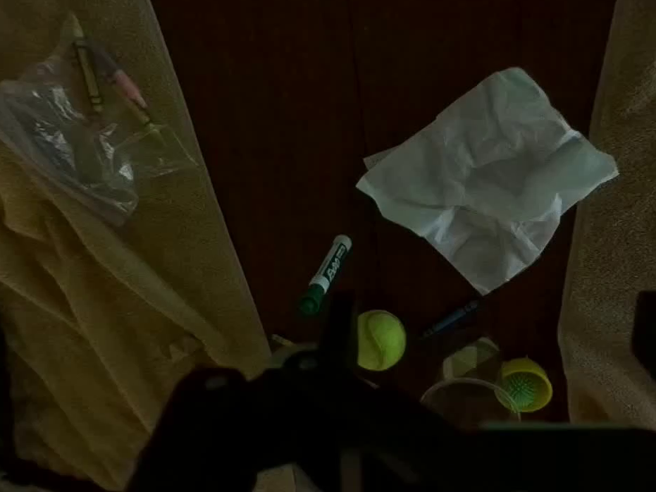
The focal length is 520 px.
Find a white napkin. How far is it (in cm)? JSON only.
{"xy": [478, 184], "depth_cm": 47.6}
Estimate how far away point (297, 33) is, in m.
0.456
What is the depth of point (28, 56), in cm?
49.9
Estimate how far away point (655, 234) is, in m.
0.482
